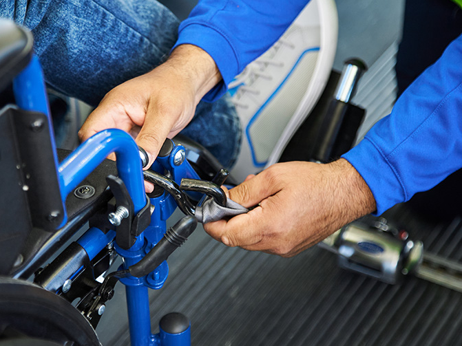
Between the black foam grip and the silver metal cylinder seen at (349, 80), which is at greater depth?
The silver metal cylinder
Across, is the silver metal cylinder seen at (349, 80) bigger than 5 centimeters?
No
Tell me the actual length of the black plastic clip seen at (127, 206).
~6.8 centimeters
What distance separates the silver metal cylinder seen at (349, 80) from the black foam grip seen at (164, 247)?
~44.9 centimeters
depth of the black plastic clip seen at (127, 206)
~70.5 centimeters
